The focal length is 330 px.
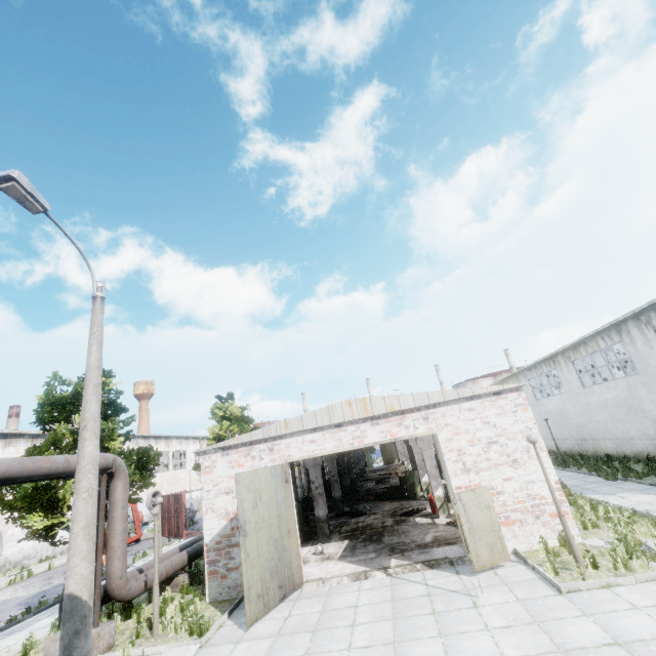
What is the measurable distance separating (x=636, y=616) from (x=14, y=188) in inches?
584

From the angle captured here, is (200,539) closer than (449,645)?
No

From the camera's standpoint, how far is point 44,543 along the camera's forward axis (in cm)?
2652

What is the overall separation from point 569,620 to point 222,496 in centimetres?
1062

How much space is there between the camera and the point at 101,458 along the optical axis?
10664mm

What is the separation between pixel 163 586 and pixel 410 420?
1201cm

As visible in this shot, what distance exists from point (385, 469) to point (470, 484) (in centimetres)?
3879

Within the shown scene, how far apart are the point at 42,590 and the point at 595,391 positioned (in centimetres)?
3555

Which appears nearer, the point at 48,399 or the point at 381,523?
the point at 48,399

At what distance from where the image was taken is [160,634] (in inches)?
380

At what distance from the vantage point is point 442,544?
12.2 metres

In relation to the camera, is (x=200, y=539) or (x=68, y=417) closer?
(x=68, y=417)

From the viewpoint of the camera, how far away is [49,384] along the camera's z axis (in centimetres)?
1278

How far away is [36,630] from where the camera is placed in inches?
469

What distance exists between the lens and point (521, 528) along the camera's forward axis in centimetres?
1067

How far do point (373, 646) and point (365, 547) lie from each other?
690 cm

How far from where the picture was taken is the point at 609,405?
21797 mm

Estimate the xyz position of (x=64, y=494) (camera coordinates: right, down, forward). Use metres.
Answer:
(-8.86, 5.59, 11.02)

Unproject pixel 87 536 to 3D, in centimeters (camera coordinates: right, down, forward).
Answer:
(-455, 395, 621)

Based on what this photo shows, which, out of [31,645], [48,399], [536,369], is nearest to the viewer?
[31,645]

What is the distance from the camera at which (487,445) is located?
38.0ft

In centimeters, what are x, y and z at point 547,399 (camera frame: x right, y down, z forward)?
(1967, 637, 2934)

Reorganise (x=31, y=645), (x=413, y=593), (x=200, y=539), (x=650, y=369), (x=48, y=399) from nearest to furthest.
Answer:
1. (x=413, y=593)
2. (x=31, y=645)
3. (x=48, y=399)
4. (x=200, y=539)
5. (x=650, y=369)
